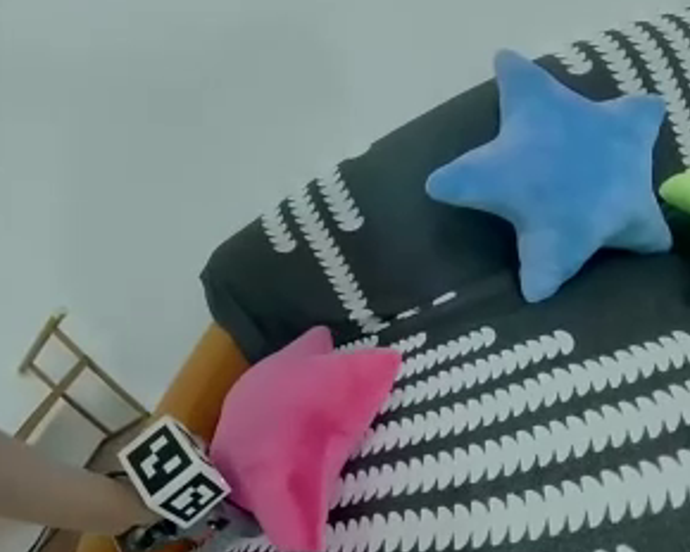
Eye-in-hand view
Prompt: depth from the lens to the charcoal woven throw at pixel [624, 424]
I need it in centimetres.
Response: 27.8 cm

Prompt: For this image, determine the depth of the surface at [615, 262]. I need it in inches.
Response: 19.2 in

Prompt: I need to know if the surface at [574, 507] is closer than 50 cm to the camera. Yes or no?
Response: Yes

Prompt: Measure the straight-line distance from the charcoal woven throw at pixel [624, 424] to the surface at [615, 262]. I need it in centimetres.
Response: 29.4 cm

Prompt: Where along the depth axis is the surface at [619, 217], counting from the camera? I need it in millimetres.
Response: 442 mm

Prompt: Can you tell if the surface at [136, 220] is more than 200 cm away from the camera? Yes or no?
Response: No

